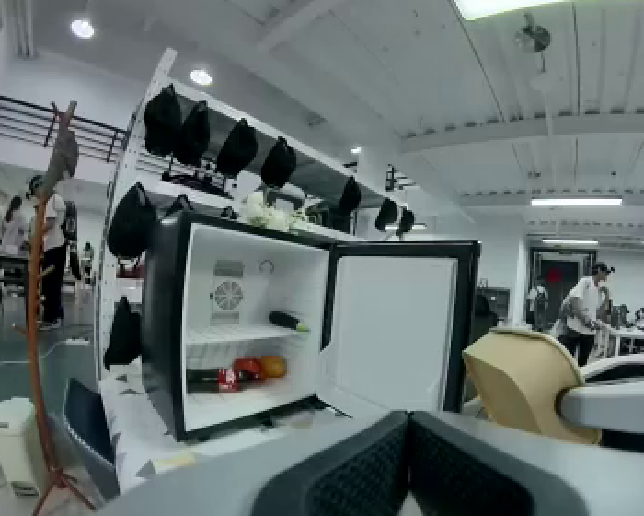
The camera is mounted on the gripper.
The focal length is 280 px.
**Question:** How far does the spot at (378, 474) sit from the spot at (370, 496) in cm? Reply in plain English.
**Answer:** Straight-line distance, the spot at (370, 496) to the spot at (378, 474): 0.8 cm.

**Question:** Relative to the camera, is the spot at (186, 126) nearer than the spot at (275, 454)? (yes/no)
**Answer:** no

**Question:** Less than 3 cm from the camera: is that where the spot at (370, 496) is? (yes/no)
**Answer:** no

**Question:** Please tell me the depth of the spot at (378, 474) as seen from the camera. Give it in cm. Answer in a sentence.
**Answer:** The picture puts the spot at (378, 474) at a depth of 7.6 cm.

**Question:** Quick check: how far is the spot at (361, 456) from the spot at (186, 126) in cm? Answer in a sentence.
**Answer:** The spot at (361, 456) and the spot at (186, 126) are 236.2 cm apart.

**Question:** More than 10 cm between the camera and the spot at (466, 492)? (yes/no)
**Answer:** no

